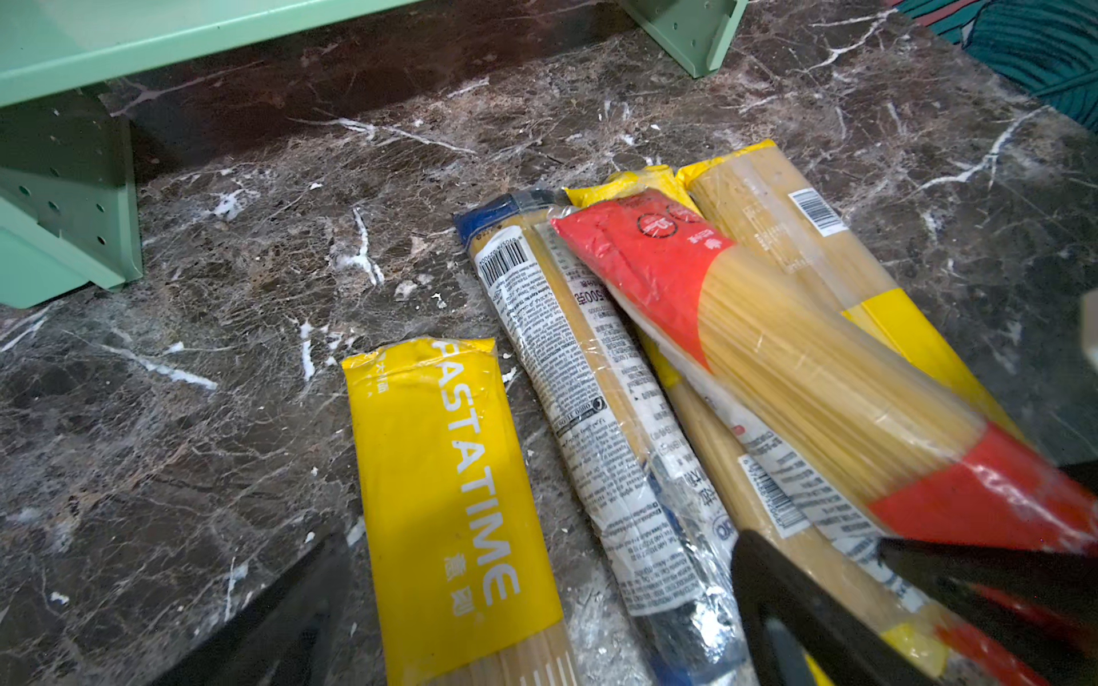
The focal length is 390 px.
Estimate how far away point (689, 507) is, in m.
0.18
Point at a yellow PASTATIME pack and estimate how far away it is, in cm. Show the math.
Position in the image: (459, 558)
Edge pixels: (365, 518), (531, 494)
Size in the image = sqrt((531 - 365)^2 + (518 - 494)^2) = 168 px
True size: about 8.1 cm
Depth = focal length * true size / size in the image = 390 * 8.1 / 168 = 18.8 cm
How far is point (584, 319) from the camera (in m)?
0.22
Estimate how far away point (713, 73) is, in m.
0.38
